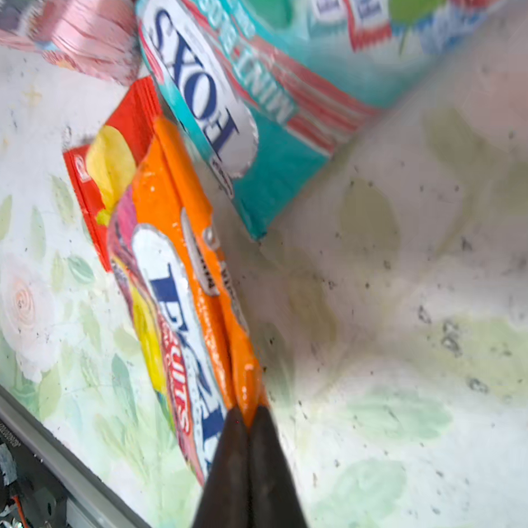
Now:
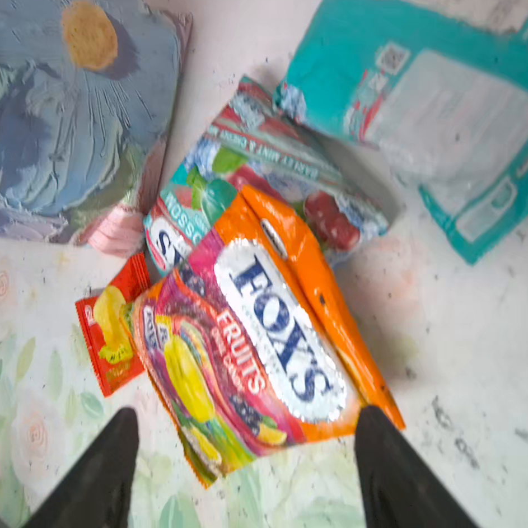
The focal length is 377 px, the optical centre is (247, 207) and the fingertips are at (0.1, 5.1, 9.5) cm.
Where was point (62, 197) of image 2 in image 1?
out of view
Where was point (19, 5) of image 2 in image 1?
out of view
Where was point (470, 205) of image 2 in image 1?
out of view
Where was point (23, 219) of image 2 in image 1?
out of view
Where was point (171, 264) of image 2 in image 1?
[170, 64]
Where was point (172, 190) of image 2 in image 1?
out of view
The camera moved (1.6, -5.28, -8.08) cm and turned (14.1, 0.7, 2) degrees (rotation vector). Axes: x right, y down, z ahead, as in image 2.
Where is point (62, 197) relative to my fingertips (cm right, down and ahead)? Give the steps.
Same point in image 1: out of view, so can't triangulate
Depth ≈ 24.1 cm
Right of the camera = (x - centre x) × depth / focal length = (62 - 247) × 24.1 / 377 = -11.8 cm
Down from the camera = (y - centre y) × depth / focal length = (197 - 207) × 24.1 / 377 = -0.6 cm
Offset = (right, down, depth) - fingertips = (-11.8, -0.6, 24.1) - (0.1, 5.1, 9.5) = (-11.9, -5.7, 14.6) cm
Is that point where the fingertips would close? no
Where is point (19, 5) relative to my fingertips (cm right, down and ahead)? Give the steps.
Same point in image 1: out of view, so can't triangulate
Depth ≈ 19.0 cm
Right of the camera ≈ -11.5 cm
Down from the camera ≈ -9.6 cm
Offset = (right, down, depth) - fingertips = (-11.5, -9.6, 19.0) - (0.1, 5.1, 9.5) = (-11.6, -14.7, 9.5) cm
Is that point where the fingertips would close? no
